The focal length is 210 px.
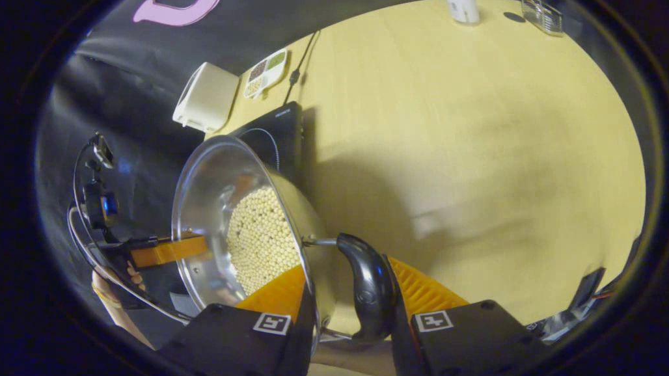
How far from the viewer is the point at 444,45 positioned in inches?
9.84

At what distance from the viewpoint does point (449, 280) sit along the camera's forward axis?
0.22m

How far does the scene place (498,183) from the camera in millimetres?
200

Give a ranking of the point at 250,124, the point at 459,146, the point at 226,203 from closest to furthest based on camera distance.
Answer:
the point at 459,146 → the point at 226,203 → the point at 250,124

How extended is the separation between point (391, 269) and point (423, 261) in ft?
0.49

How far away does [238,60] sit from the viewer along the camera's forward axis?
0.52m

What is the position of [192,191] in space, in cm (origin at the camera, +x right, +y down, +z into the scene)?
(-20.7, 0.9, 25.3)

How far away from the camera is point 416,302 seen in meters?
0.09

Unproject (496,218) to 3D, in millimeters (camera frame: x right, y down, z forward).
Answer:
(196, 47, 197)

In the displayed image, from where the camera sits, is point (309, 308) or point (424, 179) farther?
point (424, 179)

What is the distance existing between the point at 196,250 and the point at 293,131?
267mm

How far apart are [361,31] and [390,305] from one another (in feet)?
1.81

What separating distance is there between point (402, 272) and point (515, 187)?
0.20 meters

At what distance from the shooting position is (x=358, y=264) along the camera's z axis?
0.11 m

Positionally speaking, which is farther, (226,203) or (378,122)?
(378,122)

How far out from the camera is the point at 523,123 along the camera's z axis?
18.2 cm

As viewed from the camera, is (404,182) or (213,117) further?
(213,117)

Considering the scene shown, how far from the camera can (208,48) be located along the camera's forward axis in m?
0.43

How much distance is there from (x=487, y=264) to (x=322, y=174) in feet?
0.96

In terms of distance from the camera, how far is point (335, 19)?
15.24 inches

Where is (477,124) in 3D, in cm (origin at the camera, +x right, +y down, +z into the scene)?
(19.3, -9.5, 22.1)

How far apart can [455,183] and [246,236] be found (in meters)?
0.28

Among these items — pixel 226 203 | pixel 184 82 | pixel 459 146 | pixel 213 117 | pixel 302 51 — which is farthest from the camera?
pixel 184 82
